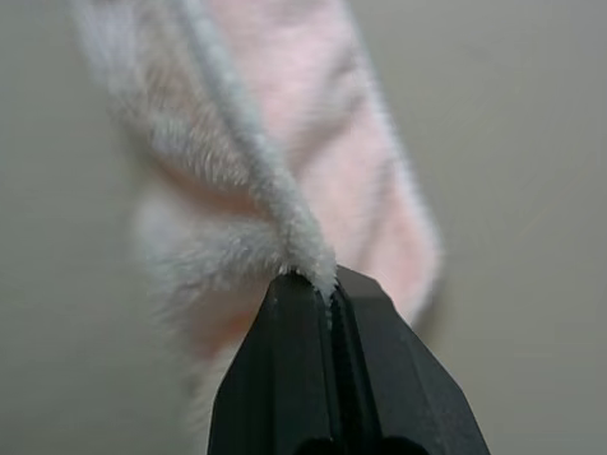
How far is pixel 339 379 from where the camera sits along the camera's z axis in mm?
72

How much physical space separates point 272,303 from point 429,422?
0.027 meters

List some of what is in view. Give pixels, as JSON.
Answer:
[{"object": "towel", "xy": [270, 115]}]

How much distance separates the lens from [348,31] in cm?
22.0

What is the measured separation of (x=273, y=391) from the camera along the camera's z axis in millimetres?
63

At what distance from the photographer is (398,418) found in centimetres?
6.2

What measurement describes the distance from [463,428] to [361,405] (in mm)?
13

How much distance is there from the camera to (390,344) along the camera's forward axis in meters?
0.072

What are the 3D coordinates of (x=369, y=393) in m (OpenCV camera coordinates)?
(0.008, 0.021, 0.065)

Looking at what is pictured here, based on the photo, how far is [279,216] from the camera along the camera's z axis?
0.090 metres

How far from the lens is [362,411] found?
64 mm

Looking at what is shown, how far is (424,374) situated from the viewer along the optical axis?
69 millimetres

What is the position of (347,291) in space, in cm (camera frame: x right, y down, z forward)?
(0.7, 1.0, 8.1)

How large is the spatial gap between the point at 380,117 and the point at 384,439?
0.525 ft
